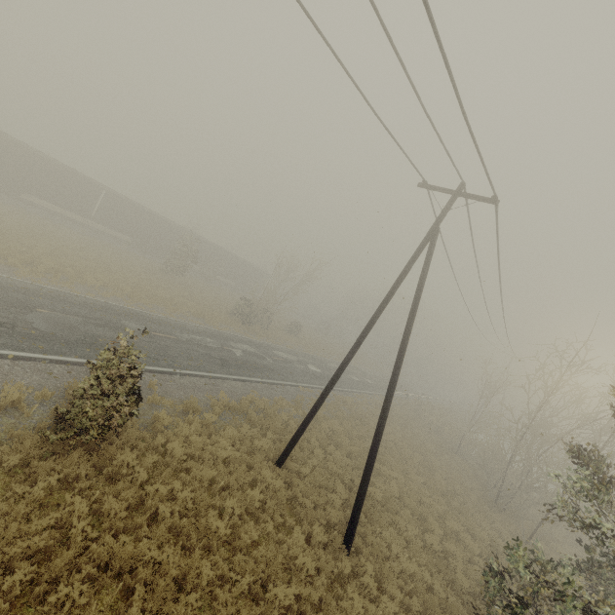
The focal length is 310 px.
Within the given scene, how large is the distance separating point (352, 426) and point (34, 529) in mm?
17233

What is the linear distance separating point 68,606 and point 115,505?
190 centimetres

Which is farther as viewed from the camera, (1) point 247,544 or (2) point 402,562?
(2) point 402,562

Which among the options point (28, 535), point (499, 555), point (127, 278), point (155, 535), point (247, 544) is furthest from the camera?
point (127, 278)

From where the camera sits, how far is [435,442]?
2669cm

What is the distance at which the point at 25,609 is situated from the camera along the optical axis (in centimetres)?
509

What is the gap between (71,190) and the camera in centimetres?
3056

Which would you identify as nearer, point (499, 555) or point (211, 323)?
point (499, 555)

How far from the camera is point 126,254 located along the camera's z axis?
33817 mm

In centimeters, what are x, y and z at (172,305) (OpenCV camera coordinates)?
(-1069, -11, 2459)

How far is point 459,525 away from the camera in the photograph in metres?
14.4

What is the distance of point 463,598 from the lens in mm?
10725

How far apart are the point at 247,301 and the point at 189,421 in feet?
69.9

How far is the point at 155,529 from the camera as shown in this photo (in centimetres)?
745

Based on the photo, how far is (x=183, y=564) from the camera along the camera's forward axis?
6.45m

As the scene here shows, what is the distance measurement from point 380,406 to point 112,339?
23747mm

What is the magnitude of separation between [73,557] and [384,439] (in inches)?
745

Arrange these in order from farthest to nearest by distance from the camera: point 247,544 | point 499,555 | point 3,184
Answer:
1. point 3,184
2. point 499,555
3. point 247,544

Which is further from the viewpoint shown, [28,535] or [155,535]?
[155,535]
